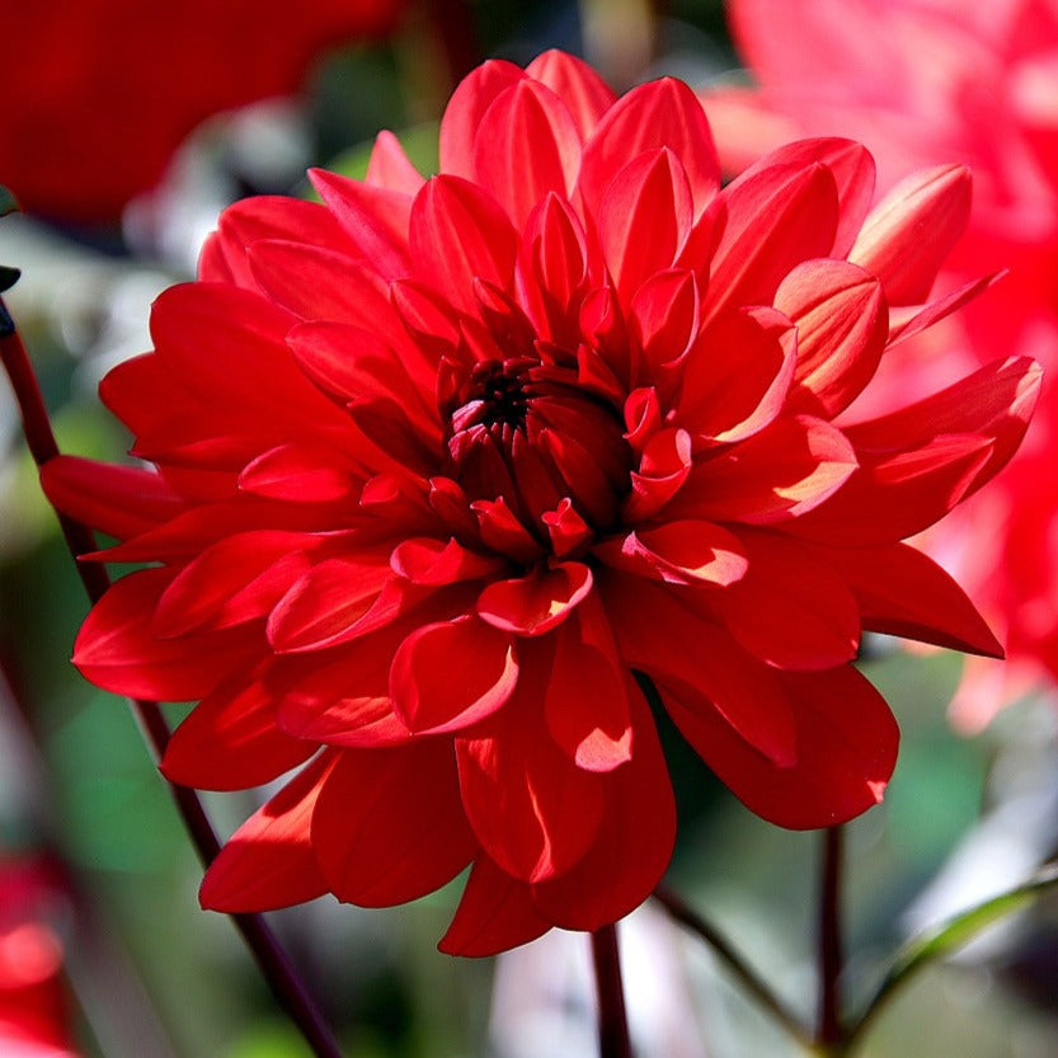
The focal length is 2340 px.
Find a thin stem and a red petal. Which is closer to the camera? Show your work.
Thin stem: at (831, 939), depth ≈ 30.6 cm
Red petal: at (527, 786), depth ≈ 24.4 cm
Comparison: 24.4 < 30.6
Closer: red petal
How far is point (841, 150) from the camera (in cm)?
25.4
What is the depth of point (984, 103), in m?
0.330
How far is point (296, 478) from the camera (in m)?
0.253
